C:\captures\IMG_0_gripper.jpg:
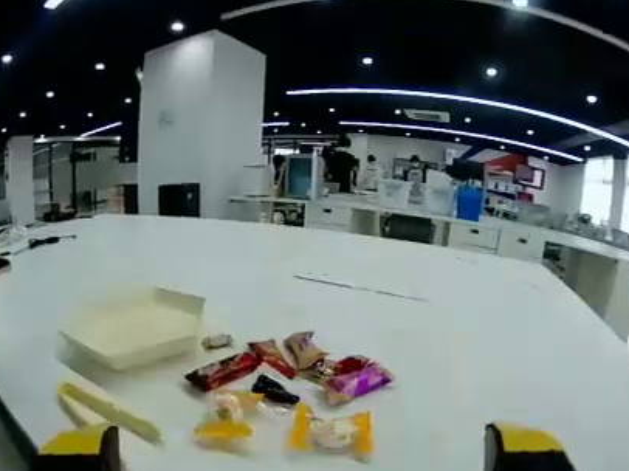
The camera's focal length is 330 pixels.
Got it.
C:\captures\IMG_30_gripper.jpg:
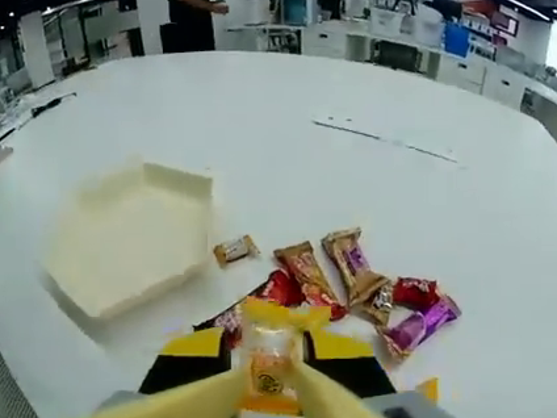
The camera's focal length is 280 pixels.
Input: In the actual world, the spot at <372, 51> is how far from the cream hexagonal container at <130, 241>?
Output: around 3.3 metres
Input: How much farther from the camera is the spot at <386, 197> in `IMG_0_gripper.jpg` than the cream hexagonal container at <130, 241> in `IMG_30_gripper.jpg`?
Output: 2.3 metres
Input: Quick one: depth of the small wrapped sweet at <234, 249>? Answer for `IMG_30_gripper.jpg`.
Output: around 0.3 metres
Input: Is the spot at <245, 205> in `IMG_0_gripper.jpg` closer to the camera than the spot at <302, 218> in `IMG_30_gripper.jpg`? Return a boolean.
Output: false
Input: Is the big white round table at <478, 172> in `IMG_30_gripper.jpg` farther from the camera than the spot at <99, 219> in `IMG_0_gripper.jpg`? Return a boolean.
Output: false
